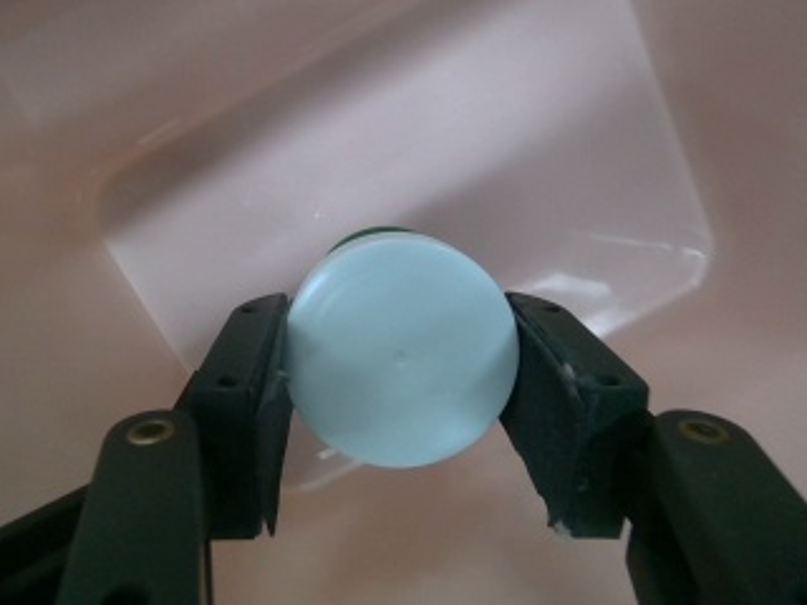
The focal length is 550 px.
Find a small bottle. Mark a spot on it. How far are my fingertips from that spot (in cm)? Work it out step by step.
Where the fingertips would meet: at (392, 334), depth ≈ 11.2 cm
Small bottle: at (402, 371), depth ≈ 9.3 cm
Ahead = object depth − fingertip depth = 9.3 − 11.2 = -1.9 cm
Right of the fingertips ≈ 0.0 cm
Down from the fingertips ≈ 0.5 cm
Distance = √(ahead² + right² + down²) = √((-1.9)² + 0.0² + 0.5²) = 2.0 cm
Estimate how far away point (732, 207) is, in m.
0.20
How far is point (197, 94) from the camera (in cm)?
18.6
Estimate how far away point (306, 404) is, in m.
0.10
